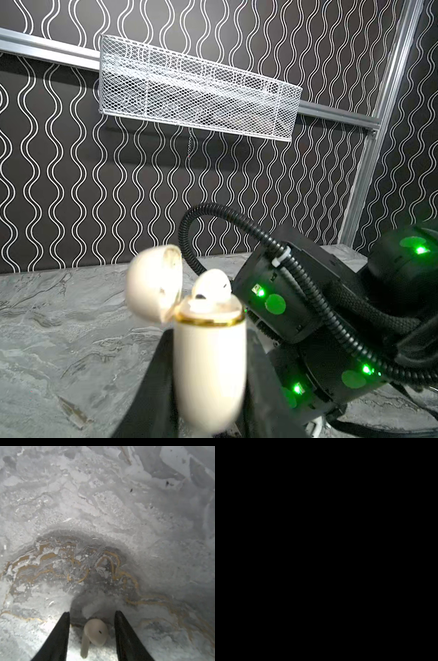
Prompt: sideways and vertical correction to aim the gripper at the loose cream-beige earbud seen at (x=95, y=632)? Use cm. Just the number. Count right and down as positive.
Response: [0.4, 0.5]

